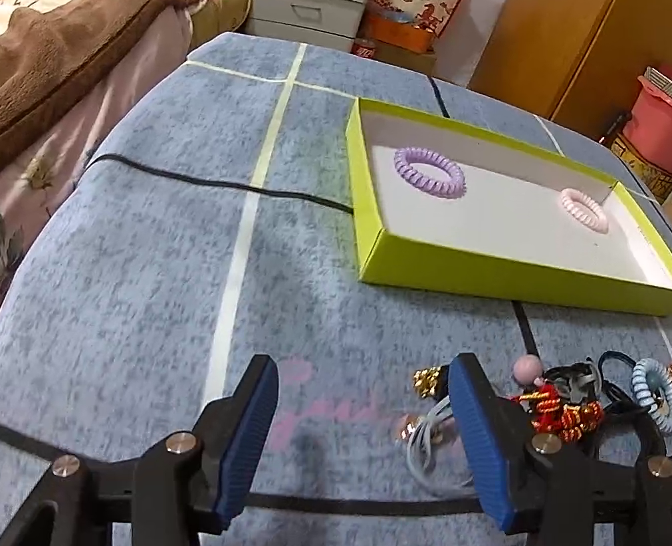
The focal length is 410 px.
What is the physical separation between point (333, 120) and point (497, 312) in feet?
0.64

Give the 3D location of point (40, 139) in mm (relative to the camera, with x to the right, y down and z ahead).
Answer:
(-359, -154, 378)

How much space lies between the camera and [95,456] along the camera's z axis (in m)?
0.11

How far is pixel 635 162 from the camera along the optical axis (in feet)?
3.04

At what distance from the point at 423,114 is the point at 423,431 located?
9.11 inches

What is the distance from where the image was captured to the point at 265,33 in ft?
4.00

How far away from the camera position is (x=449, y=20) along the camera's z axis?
1397 millimetres

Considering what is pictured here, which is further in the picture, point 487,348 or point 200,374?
point 487,348

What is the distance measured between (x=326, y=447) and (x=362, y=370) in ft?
0.13

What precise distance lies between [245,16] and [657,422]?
1.44 m

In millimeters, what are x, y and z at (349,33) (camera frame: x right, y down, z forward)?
(38, -814, 1225)

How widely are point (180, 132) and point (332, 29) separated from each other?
1215 millimetres

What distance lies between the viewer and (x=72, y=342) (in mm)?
138

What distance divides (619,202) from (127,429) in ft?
1.39

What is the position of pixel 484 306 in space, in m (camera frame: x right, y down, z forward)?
(0.081, 0.019, 0.213)

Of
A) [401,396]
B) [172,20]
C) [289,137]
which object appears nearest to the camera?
[401,396]

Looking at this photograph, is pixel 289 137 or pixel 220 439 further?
pixel 289 137

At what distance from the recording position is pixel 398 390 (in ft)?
0.55

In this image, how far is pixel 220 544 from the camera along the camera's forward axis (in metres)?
0.11

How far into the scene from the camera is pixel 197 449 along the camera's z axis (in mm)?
75

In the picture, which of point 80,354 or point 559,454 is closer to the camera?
point 559,454

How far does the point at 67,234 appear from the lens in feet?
0.55

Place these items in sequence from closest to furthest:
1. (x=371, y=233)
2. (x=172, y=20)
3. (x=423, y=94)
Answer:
(x=371, y=233), (x=423, y=94), (x=172, y=20)
